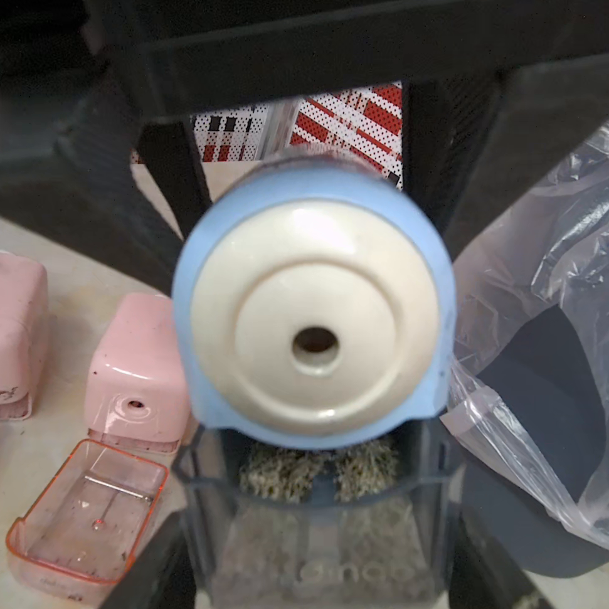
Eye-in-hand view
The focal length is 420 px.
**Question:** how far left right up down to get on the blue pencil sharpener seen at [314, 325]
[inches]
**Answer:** left by 0.0 inches, up by 2.0 inches

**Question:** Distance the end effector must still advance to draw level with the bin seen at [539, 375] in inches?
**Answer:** 5.6 inches

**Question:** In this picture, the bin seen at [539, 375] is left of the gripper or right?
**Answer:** right

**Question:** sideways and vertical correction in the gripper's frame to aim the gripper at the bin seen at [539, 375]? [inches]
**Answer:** right by 5.1 inches, down by 2.3 inches

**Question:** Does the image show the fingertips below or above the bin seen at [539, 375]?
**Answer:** below

